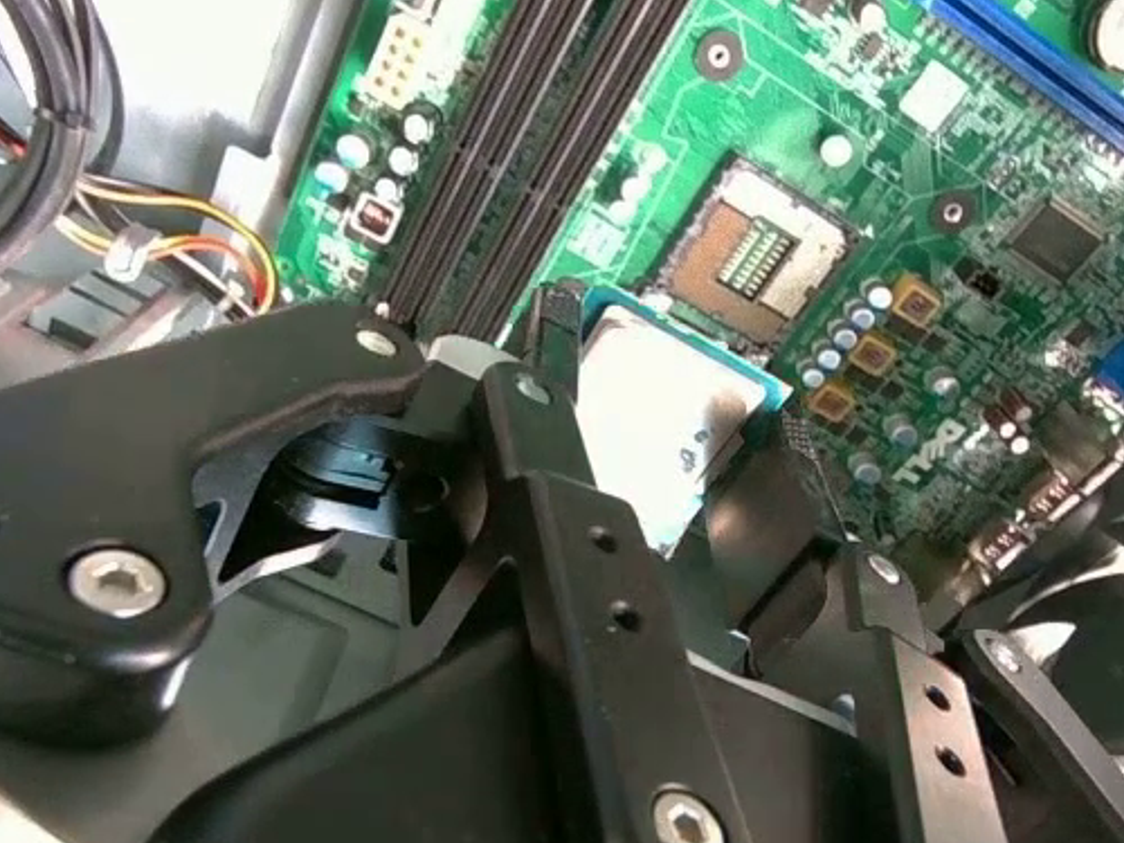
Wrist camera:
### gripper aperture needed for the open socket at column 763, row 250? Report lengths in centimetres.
4.0 centimetres

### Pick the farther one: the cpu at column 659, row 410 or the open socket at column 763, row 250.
the open socket

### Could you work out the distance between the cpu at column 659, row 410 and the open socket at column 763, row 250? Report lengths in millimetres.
112 millimetres

